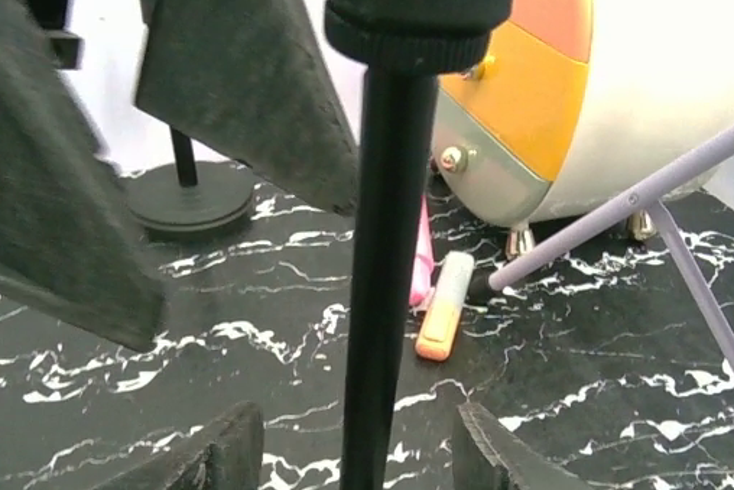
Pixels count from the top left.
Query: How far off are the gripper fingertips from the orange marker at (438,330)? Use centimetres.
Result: Approximately 28.3cm.
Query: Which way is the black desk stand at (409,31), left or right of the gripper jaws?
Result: Right, that's it.
